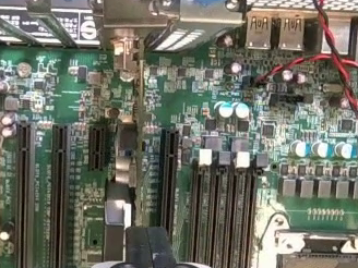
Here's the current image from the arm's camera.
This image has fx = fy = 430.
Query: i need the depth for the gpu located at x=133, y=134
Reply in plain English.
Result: 192 mm.
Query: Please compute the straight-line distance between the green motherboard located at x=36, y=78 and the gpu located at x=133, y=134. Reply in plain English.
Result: The distance is about 80 mm.
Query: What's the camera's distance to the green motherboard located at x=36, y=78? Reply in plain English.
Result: 235 mm, roughly.
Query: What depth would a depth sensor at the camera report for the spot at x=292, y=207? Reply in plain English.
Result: I'd say 264 mm.
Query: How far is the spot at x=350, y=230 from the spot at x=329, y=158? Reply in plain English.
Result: Straight line: 45 mm.
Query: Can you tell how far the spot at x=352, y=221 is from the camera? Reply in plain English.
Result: That's 271 mm.
